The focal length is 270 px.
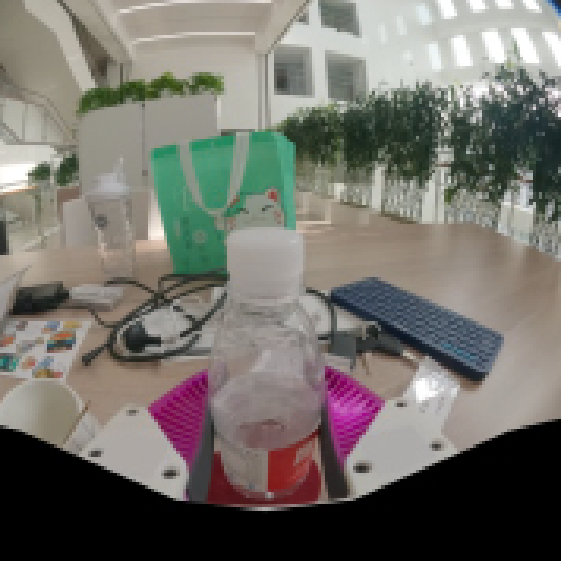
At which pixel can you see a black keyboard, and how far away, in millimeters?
(414,326), 326 millimeters

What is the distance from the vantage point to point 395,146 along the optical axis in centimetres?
247.7

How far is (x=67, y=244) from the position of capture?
76.6 centimetres

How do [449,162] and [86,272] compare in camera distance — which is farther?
[449,162]

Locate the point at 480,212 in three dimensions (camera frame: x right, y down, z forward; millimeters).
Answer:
(1708, -529, 1808)

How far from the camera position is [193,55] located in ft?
18.031

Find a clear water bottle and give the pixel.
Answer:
(266,367)

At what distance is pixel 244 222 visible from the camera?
0.460m

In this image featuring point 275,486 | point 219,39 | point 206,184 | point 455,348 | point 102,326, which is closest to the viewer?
point 275,486

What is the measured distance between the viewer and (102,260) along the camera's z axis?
437 millimetres

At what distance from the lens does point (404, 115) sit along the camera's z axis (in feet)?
7.209

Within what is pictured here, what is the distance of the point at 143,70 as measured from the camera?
17.350 feet

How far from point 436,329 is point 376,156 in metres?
3.088

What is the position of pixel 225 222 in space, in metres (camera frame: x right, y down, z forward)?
(-0.094, -0.099, 0.458)

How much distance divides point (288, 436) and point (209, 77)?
10.376 feet

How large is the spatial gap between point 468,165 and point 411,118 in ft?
2.560

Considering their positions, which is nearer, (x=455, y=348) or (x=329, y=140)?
(x=455, y=348)

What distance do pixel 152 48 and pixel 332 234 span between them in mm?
8603

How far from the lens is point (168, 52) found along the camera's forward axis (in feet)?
17.208

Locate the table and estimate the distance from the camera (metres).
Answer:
(480,282), 0.479 metres
